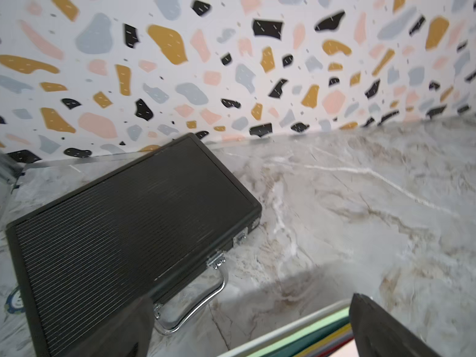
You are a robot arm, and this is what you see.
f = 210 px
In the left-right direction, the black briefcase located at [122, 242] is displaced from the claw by 0.17 m to the left.
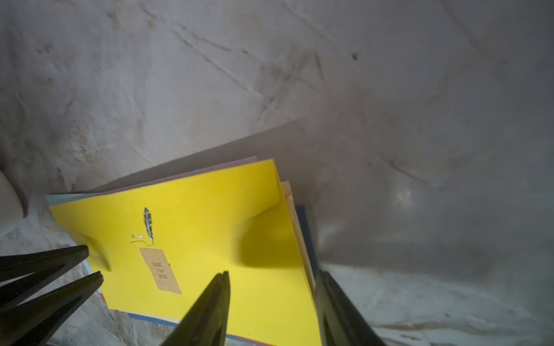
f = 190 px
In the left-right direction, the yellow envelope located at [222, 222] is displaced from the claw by 0.03 m to the left.
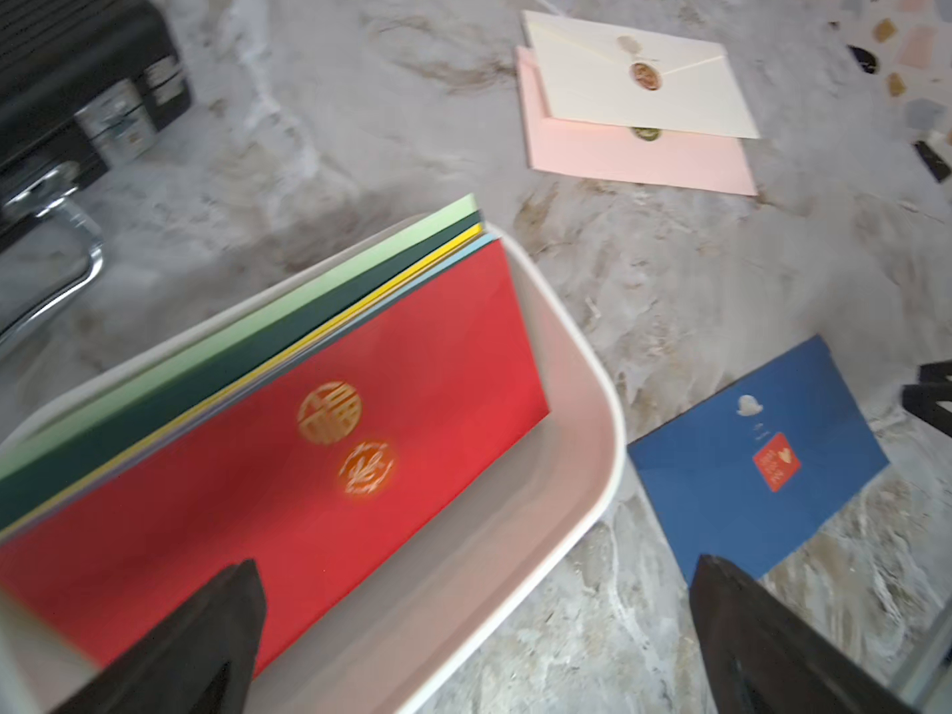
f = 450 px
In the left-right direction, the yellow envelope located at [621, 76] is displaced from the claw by 0.13 m to the right.
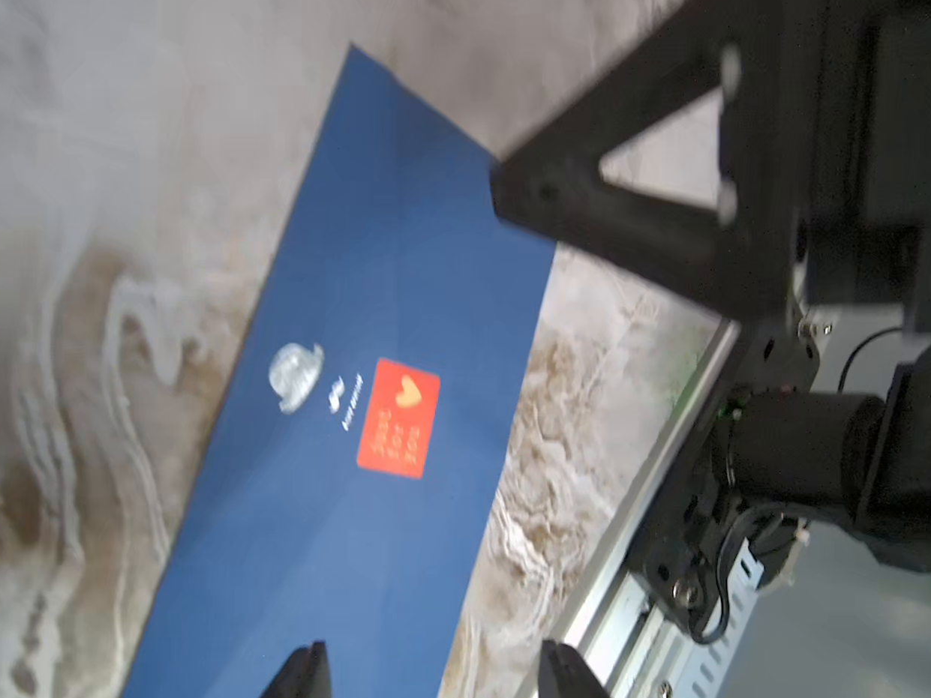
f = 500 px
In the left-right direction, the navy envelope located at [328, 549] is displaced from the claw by 0.04 m to the left.
